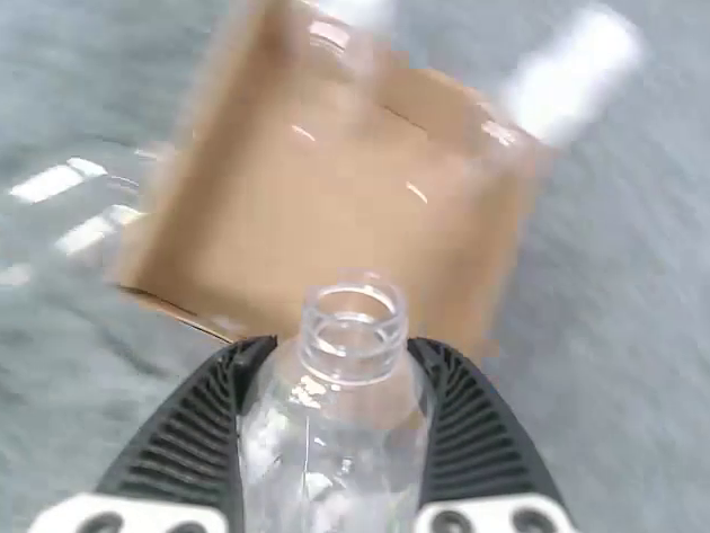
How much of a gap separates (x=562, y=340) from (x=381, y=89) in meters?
0.181

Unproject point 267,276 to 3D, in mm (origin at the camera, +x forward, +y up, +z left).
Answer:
(276, -6, 47)

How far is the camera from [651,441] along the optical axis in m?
0.298

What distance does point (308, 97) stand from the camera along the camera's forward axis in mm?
293

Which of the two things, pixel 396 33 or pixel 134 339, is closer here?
pixel 134 339

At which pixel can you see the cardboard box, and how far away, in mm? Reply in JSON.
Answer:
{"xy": [333, 210], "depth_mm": 287}

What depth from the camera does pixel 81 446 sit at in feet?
0.805

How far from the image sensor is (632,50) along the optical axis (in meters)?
0.350

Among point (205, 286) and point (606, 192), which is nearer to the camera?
point (205, 286)

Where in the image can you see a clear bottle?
(344, 425)

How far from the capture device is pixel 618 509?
28.9 centimetres

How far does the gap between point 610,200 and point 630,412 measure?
0.131 meters

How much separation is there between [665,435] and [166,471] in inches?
12.28

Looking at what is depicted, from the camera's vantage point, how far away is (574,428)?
290 mm

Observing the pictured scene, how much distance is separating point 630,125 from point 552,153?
6.4 centimetres

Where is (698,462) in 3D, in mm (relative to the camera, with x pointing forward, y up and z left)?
(301, -118, -207)

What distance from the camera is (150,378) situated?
0.255 m

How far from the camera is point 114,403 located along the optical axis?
0.821ft
